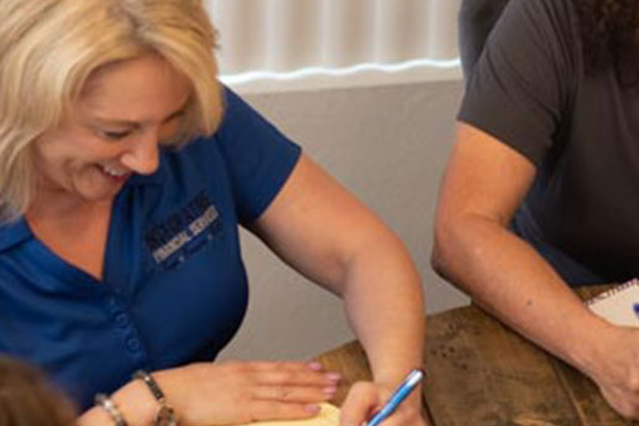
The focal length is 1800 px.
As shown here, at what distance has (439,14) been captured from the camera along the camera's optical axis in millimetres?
3302

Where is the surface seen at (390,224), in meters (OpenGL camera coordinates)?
(0.13, -0.02, -3.41)

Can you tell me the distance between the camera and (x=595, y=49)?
2500mm

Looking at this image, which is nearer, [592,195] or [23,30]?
[23,30]

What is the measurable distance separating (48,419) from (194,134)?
0.89 meters

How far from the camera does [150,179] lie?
2205 mm

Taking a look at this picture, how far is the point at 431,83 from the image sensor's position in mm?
3318

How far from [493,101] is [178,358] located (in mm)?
590

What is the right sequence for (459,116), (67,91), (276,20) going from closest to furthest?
(67,91) < (459,116) < (276,20)

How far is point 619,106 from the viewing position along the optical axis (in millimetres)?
2516

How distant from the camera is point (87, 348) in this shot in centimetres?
213

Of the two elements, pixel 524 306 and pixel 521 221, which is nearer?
pixel 524 306

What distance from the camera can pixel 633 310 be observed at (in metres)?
2.29

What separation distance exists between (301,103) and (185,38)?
1236mm

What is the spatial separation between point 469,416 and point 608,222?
0.62 metres

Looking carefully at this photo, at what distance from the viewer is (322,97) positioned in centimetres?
324

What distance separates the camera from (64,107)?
6.46 ft

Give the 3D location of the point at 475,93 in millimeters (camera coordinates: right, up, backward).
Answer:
(219, 167, -2515)

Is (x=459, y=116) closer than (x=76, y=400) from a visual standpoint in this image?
No

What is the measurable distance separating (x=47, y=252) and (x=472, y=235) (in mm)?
600

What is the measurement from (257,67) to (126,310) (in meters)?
1.14

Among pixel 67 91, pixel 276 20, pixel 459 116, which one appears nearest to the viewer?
pixel 67 91

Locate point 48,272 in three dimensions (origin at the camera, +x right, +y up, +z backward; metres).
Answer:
(-0.31, -0.07, -2.09)
